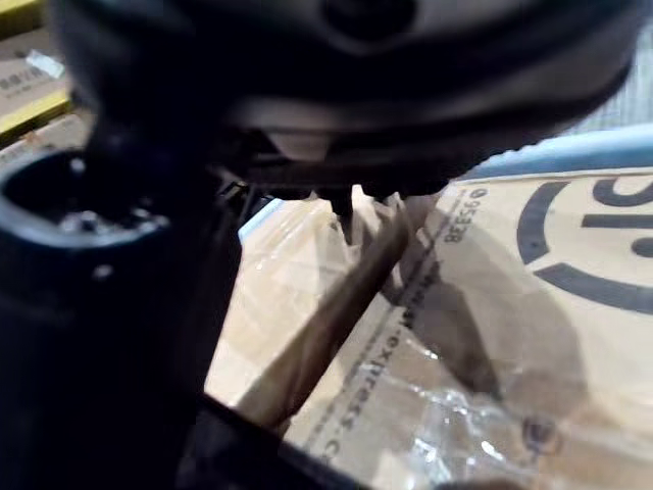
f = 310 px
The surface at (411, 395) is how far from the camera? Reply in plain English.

10.2 centimeters.

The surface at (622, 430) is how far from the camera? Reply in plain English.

7.2 centimeters.

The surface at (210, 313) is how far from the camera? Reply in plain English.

6.0 centimeters.

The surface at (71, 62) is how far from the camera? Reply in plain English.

4.9 centimeters.

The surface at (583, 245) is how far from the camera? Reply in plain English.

11.2 centimeters.

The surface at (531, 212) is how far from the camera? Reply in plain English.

13.1 centimeters.

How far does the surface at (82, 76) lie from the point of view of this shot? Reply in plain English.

Around 5.0 centimeters.

